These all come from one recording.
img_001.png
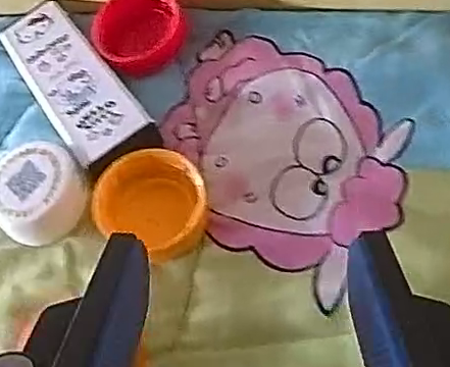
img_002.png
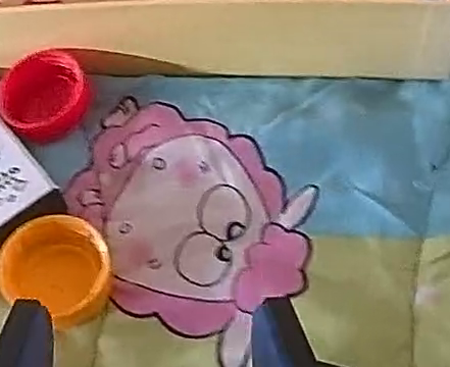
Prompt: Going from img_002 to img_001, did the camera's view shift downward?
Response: Yes.

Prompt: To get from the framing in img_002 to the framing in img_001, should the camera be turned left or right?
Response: Left.

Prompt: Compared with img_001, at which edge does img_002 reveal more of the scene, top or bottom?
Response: Top.

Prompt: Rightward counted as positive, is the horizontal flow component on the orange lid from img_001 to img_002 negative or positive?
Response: Negative.

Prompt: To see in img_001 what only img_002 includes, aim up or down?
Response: Up.

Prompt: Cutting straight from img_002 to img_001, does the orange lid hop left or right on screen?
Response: Right.

